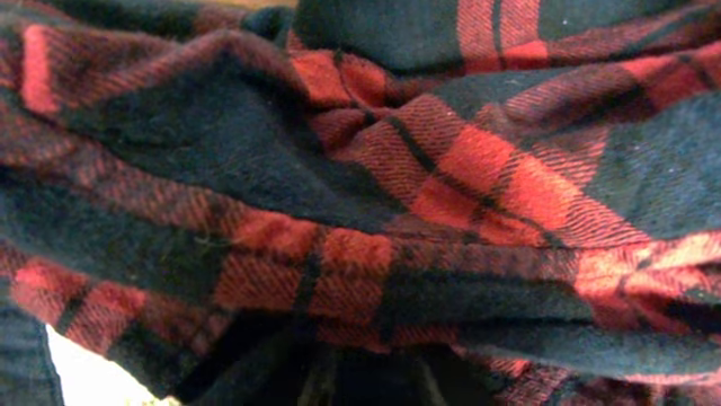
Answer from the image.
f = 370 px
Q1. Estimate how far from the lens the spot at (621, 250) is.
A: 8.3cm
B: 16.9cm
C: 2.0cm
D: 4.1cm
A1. A

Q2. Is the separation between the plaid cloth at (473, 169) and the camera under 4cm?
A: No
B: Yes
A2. A

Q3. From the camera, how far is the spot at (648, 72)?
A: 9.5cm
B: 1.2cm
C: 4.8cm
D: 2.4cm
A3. A

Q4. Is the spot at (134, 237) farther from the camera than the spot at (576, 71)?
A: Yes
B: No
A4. B

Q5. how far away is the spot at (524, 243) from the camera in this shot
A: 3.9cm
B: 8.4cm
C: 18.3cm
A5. B

